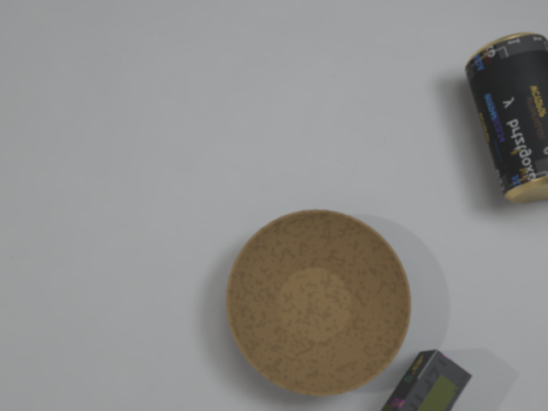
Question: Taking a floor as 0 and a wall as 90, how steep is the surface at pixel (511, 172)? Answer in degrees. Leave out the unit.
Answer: 70

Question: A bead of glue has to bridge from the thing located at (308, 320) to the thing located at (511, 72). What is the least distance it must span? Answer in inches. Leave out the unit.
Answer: 4.0

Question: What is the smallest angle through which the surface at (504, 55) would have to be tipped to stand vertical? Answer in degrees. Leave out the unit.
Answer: 61

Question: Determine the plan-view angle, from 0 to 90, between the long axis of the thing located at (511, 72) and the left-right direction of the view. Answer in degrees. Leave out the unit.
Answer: 79

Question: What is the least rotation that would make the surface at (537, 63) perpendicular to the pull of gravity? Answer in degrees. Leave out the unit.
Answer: 8

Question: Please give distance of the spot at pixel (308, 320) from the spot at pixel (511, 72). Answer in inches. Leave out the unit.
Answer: 9.7

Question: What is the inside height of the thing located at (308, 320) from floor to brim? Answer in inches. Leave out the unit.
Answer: 1.3

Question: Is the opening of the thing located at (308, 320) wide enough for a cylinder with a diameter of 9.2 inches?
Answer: no

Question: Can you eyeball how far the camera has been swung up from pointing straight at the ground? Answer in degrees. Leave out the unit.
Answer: 16

